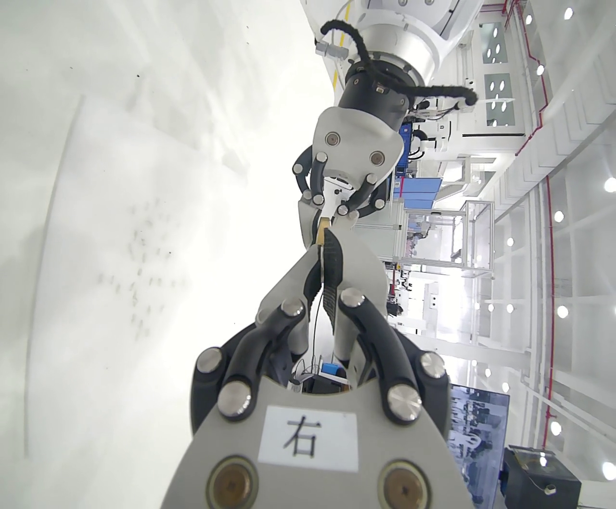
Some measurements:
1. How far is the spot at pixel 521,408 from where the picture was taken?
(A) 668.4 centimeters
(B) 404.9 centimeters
(B)
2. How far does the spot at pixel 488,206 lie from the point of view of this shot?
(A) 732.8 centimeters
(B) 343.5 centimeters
(B)
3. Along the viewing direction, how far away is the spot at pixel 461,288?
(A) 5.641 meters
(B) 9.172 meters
(A)
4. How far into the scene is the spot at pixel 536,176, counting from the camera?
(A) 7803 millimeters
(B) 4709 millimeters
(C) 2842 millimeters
(B)
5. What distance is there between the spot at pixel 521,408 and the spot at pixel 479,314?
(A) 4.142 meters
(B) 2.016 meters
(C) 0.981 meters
(B)
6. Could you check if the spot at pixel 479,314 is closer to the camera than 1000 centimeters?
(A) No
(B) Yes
(B)
